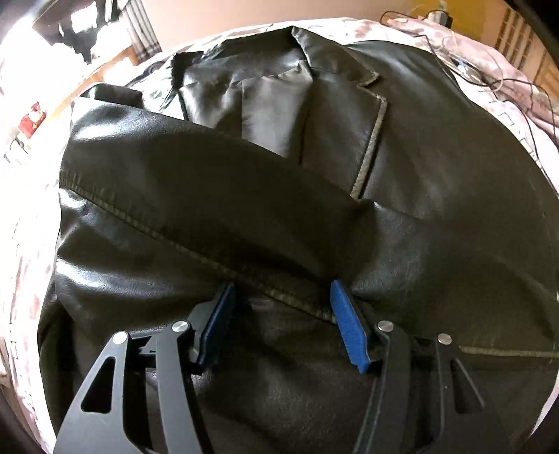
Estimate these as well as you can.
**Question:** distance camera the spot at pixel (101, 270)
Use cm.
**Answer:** 10.1 centimetres

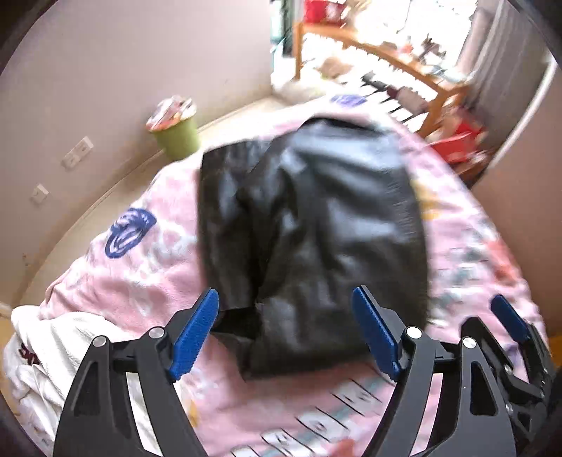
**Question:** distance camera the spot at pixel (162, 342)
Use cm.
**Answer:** 6.7 centimetres

